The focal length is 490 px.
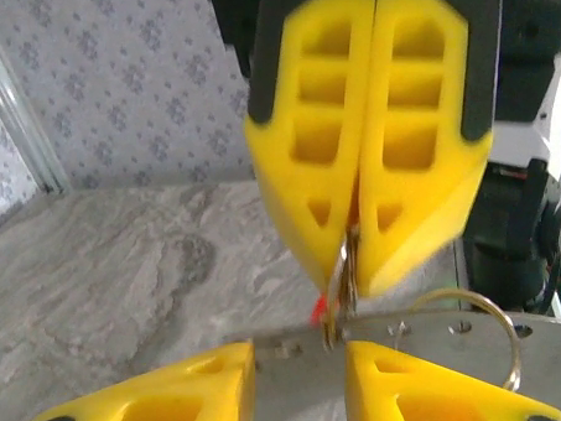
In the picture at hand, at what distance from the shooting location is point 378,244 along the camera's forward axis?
0.094 metres

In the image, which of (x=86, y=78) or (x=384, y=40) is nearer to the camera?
(x=384, y=40)

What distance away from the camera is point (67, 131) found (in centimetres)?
89.3

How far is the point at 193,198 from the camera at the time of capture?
2.463 feet

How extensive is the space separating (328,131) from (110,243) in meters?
0.648

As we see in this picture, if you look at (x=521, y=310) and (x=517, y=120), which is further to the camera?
(x=521, y=310)

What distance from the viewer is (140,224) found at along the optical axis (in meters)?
0.720

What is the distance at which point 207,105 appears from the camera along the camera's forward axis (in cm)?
79.5

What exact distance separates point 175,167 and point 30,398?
1.563ft

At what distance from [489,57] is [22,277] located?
708 mm

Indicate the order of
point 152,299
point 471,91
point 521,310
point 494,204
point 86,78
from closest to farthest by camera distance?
point 471,91
point 494,204
point 521,310
point 152,299
point 86,78

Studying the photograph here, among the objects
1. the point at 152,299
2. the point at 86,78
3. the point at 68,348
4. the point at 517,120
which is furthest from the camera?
the point at 86,78

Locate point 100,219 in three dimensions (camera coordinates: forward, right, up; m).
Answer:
(0.760, -0.279, -0.014)

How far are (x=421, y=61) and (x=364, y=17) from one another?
0.016m

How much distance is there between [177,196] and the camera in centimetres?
76.9

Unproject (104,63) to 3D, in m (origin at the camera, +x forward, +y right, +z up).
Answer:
(0.794, -0.290, 0.242)

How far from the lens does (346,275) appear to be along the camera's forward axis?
0.096 metres

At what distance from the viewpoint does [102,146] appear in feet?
2.936

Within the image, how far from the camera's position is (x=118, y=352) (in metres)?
0.519

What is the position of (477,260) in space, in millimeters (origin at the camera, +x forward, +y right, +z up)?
(432, 176, -45)

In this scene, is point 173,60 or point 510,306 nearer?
point 510,306

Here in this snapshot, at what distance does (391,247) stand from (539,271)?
383 millimetres

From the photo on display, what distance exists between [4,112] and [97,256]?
0.385 meters
